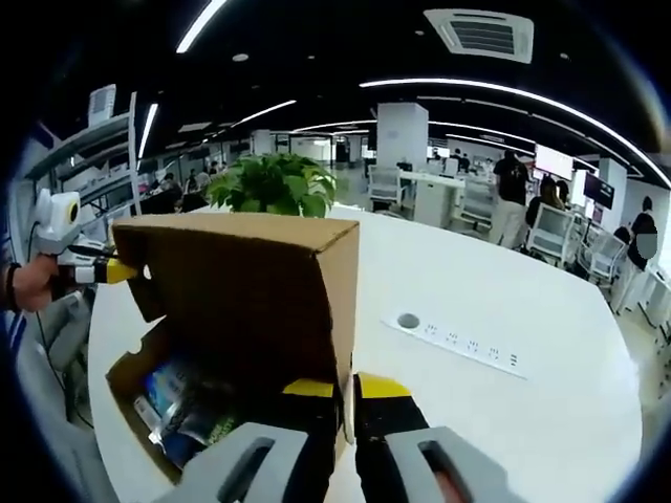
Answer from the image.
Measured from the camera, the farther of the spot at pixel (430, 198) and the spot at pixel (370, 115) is the spot at pixel (370, 115).
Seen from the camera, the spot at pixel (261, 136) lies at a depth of 16.4 feet.
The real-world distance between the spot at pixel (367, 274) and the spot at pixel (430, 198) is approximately 8.6 feet.
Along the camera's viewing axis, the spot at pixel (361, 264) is 1.9 feet out.
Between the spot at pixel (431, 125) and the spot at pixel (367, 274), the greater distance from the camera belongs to the spot at pixel (431, 125).
